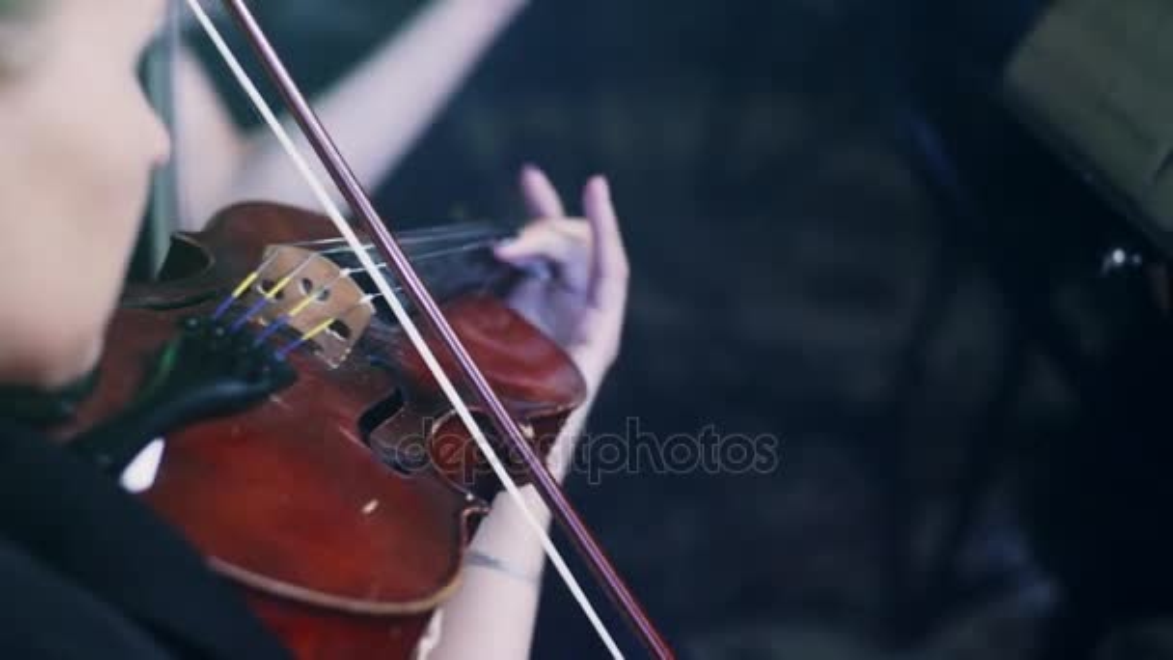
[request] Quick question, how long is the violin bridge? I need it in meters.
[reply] 0.039
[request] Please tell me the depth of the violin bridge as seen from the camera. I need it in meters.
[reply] 0.501
